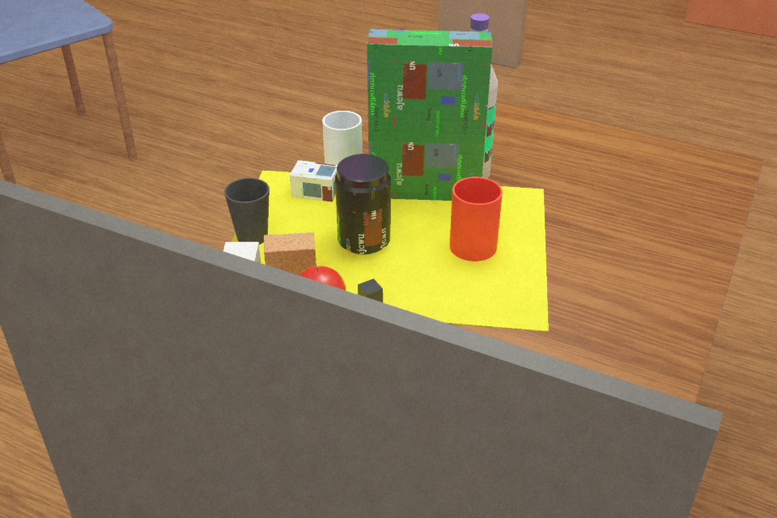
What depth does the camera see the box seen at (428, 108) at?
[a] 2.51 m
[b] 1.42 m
b
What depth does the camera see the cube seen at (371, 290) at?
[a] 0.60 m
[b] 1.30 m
b
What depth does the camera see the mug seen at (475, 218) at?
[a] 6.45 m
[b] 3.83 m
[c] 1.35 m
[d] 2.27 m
c
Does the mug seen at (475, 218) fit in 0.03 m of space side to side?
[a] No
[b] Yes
a
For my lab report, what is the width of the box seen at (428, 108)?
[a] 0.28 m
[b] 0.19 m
b
